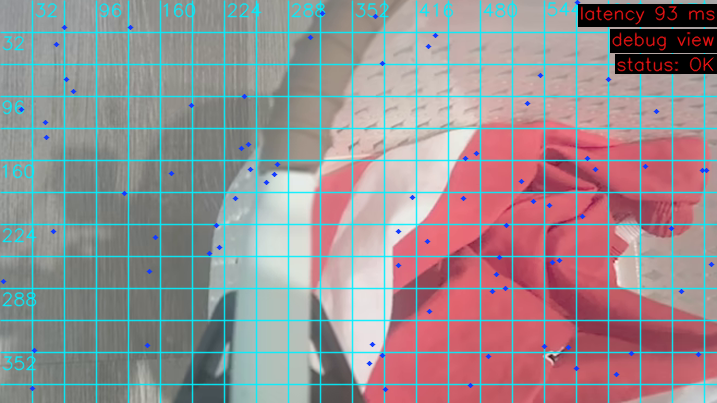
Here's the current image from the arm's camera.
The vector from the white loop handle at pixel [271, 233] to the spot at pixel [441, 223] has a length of 0.13m.
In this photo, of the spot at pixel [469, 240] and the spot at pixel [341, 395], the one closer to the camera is the spot at pixel [341, 395].
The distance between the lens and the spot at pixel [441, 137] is 0.22m.
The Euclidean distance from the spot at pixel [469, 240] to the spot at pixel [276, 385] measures 0.14m.
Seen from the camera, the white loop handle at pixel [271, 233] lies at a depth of 0.08m.
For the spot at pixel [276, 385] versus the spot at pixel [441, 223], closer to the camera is the spot at pixel [276, 385].
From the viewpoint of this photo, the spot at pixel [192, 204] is 0.39m away.
